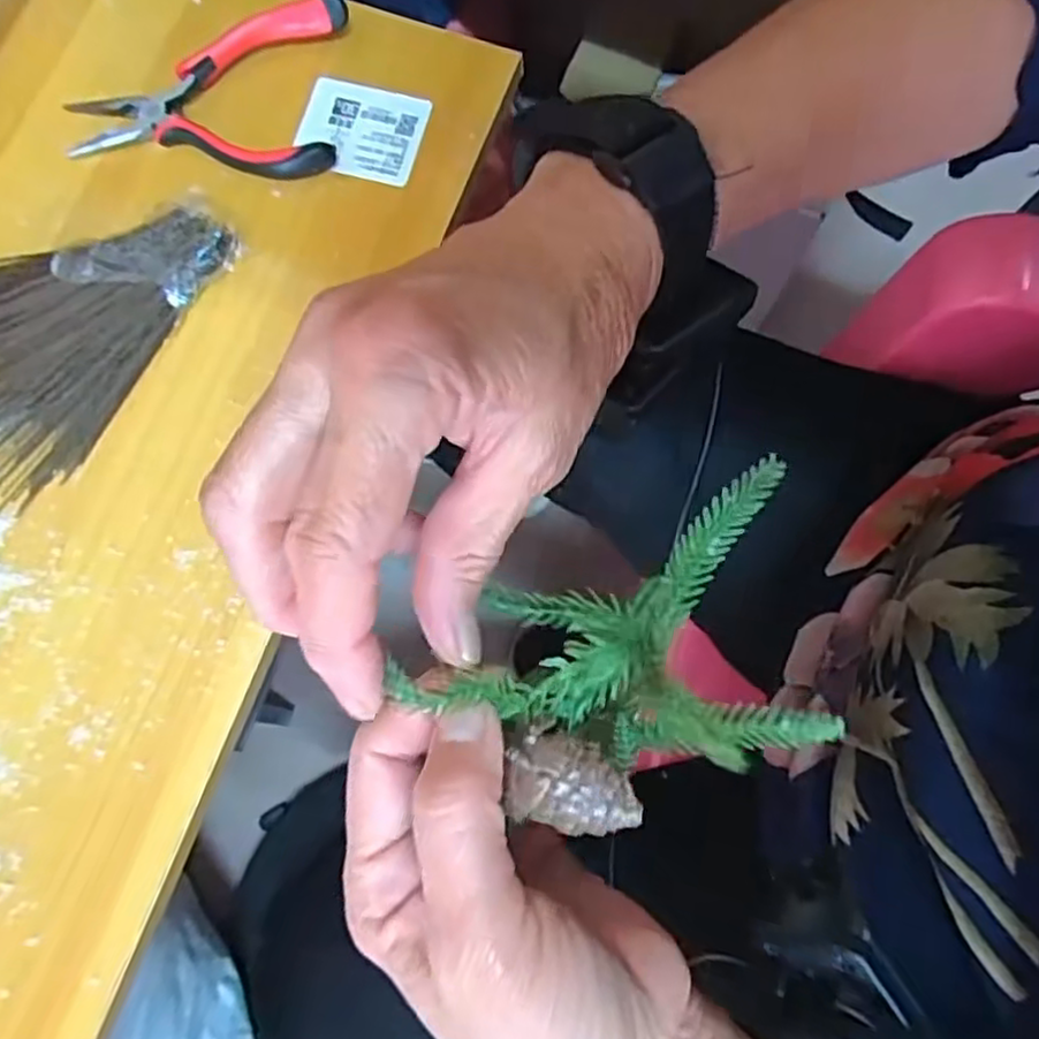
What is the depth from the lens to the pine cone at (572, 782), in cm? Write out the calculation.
Edges: (503, 803), (640, 803)
Actual size parallel to the image plane ≈ 3.3 cm
Size in the image = 640 − 503 = 137 px
Focal length ≈ 770 px
Depth = focal length × actual size / size in the image = 770 × 3.3 / 137 = 18.5 cm
